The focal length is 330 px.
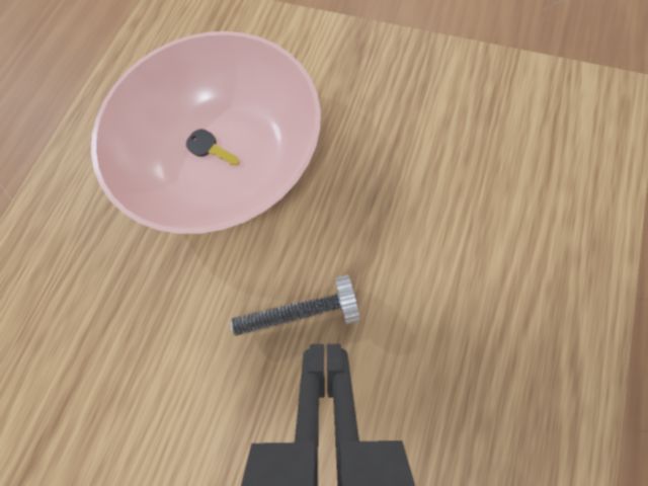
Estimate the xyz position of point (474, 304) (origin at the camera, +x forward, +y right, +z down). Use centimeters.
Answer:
(20.6, 9.5, 3.9)

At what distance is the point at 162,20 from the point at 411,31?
0.218 m

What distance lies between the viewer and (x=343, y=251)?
0.727 feet

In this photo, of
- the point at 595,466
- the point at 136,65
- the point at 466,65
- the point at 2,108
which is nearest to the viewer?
the point at 595,466

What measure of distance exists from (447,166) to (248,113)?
0.505 ft

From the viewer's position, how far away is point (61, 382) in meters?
0.211

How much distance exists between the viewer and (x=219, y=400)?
0.201 meters

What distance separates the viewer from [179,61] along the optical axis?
0.238m

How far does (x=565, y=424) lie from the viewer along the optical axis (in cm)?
18.5

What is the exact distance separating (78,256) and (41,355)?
0.068 meters

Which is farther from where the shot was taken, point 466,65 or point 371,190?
point 466,65

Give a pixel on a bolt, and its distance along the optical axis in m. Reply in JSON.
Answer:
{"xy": [300, 310], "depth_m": 0.195}

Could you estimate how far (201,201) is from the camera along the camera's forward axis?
0.765 feet

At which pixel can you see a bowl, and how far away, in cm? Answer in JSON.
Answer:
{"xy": [219, 100], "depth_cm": 25.4}

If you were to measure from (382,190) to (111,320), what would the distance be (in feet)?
0.670

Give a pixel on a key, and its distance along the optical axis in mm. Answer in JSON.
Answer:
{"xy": [209, 146], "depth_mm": 243}

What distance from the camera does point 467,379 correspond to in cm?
19.5

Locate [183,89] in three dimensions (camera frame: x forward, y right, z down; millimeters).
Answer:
(247, -106, -116)

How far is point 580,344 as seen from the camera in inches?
7.70

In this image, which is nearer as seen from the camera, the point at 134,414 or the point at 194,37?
the point at 134,414
